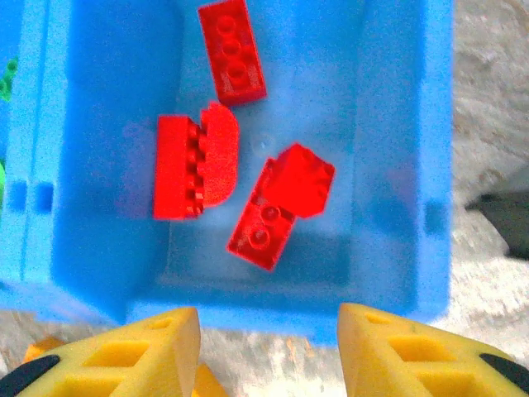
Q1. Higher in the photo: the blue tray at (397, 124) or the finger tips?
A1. the blue tray at (397, 124)

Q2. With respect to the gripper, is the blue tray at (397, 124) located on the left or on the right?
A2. right

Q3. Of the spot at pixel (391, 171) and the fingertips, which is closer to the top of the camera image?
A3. the spot at pixel (391, 171)

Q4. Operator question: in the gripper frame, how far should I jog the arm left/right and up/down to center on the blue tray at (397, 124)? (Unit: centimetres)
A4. right 5.5 cm / up 4.2 cm

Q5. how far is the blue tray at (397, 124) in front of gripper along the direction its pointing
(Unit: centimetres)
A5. 6.7 cm

